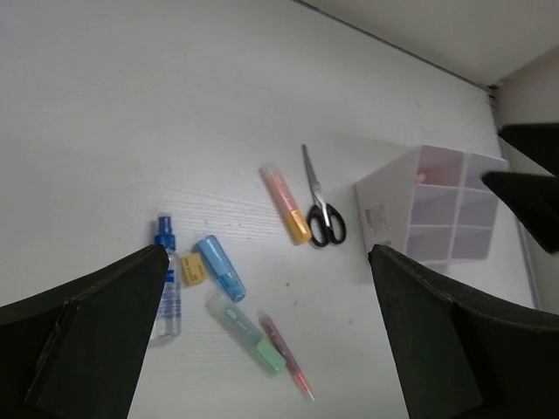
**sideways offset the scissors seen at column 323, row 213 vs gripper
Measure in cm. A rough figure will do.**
7 cm to the right

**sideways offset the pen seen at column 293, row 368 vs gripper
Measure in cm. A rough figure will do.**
2 cm to the right

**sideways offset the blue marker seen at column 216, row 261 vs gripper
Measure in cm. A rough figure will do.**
7 cm to the left

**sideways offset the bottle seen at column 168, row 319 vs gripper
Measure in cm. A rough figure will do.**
11 cm to the left

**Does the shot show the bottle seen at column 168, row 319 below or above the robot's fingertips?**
Below

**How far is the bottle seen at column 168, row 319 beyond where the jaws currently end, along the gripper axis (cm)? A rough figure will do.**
Around 5 cm

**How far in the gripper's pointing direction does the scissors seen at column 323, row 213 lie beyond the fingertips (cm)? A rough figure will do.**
Around 23 cm

